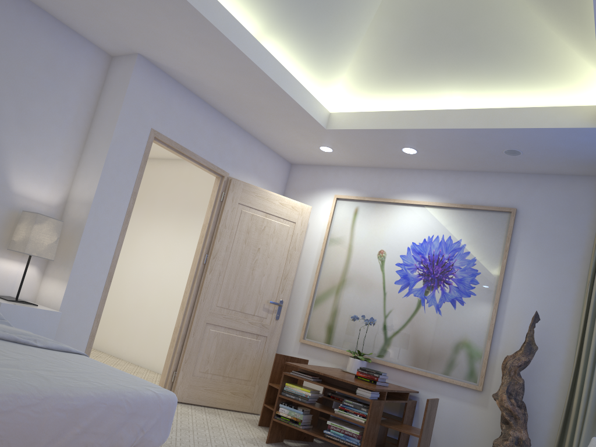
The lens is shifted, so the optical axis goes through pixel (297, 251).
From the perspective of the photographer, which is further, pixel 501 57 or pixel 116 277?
pixel 116 277

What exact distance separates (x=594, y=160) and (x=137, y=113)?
329 centimetres

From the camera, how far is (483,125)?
3569mm

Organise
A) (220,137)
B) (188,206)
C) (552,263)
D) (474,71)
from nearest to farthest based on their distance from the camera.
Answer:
(474,71)
(552,263)
(220,137)
(188,206)

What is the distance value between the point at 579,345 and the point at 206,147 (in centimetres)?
324

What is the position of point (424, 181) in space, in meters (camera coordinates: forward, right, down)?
(4.61, 1.13, -0.62)

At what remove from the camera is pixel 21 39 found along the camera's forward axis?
3.33 meters

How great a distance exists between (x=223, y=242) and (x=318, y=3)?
2.11m

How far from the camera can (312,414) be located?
4.17m

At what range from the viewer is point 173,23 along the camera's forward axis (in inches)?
126

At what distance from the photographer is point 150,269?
6174 millimetres

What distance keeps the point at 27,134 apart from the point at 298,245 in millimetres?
2453

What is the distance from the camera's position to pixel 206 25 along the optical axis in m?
3.12

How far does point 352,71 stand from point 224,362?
269 centimetres

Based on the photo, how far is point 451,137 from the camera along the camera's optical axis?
3826 millimetres

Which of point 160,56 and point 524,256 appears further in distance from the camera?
point 524,256

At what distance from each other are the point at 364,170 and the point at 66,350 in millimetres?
3328

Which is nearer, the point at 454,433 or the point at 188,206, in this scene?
the point at 454,433

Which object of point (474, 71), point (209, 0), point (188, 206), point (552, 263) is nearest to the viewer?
point (209, 0)

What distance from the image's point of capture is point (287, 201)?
488 centimetres

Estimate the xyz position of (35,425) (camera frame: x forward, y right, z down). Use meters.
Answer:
(1.59, -0.81, 0.54)

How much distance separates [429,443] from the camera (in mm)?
3763

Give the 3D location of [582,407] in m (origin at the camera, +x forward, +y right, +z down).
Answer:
(3.38, 1.86, 1.03)
